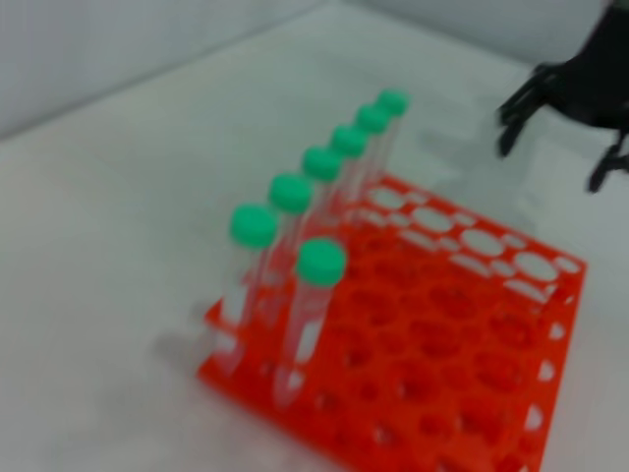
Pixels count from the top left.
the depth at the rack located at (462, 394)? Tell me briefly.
30.6 centimeters, roughly.

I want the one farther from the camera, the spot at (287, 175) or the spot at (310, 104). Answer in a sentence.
My answer is the spot at (310, 104).

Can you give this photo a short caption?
Green-capped tubes in a red rack

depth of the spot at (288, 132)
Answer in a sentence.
Its depth is about 56.7 centimeters.

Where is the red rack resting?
The red rack is on a pale, whitish surface.

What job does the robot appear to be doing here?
Sorting capped tubes in a rack

